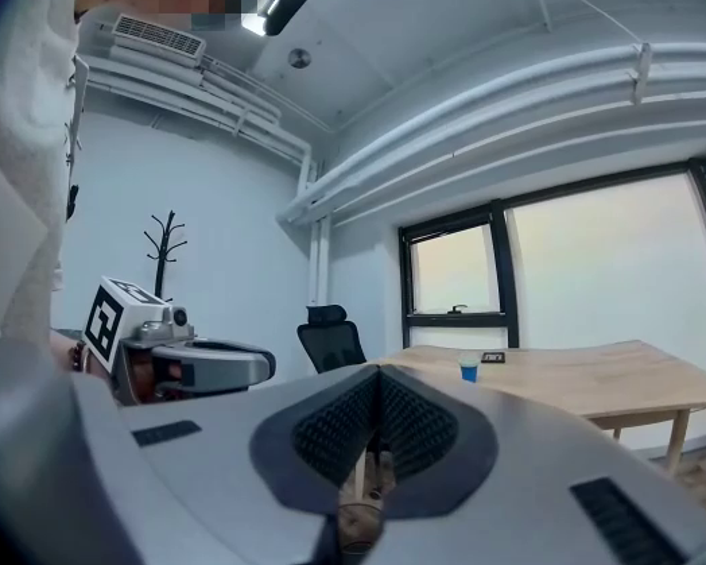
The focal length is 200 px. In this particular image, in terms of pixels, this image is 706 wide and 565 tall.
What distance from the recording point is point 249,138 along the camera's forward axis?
1.756 metres

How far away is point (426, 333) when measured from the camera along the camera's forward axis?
1728mm

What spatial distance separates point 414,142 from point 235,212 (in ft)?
6.061

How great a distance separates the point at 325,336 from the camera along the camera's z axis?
1499 millimetres

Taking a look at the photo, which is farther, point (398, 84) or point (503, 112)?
point (398, 84)

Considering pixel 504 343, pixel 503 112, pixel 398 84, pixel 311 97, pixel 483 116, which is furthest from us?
pixel 311 97

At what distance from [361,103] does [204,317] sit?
9.389ft

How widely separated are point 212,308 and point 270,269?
71.2 cm

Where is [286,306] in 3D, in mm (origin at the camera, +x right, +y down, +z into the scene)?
(-754, 279, 2276)

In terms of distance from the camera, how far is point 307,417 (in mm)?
70

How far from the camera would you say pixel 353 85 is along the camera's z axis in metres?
1.652

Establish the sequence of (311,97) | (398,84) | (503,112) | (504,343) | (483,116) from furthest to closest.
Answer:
(311,97) > (398,84) > (504,343) > (483,116) > (503,112)

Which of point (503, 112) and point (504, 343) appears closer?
point (503, 112)

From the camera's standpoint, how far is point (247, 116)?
1.500 metres

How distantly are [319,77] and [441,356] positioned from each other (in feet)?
9.313

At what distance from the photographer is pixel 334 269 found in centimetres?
227.6

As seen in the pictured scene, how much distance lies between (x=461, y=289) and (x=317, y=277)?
1.396 meters

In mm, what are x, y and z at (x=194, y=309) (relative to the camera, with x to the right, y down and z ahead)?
(-1426, 269, 1625)

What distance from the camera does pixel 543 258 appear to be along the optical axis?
104.7 centimetres

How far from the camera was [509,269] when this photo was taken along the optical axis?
45.97 inches

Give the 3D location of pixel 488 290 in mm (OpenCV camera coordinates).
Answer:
(1043, 84, 1360)

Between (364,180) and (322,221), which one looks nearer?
(364,180)

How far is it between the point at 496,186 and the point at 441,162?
43.7 cm
